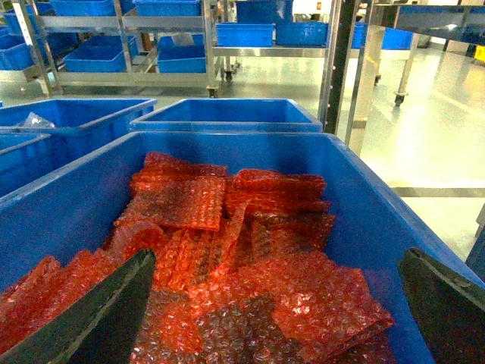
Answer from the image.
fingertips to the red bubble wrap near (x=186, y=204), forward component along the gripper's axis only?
267mm forward.
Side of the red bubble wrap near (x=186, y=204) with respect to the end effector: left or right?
Left, as far as I can tell.
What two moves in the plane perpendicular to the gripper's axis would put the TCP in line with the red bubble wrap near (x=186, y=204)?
It's 96mm left and 155mm down.
